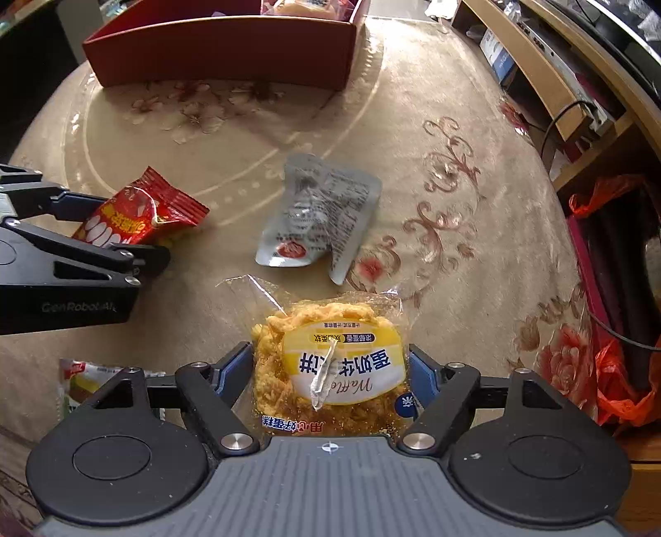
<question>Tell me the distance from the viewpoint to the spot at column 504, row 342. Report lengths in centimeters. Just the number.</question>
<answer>17.5</answer>
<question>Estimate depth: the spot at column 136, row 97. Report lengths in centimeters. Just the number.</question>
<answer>21.8</answer>
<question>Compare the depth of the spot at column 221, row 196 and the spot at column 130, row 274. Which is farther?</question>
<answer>spot at column 221, row 196</answer>
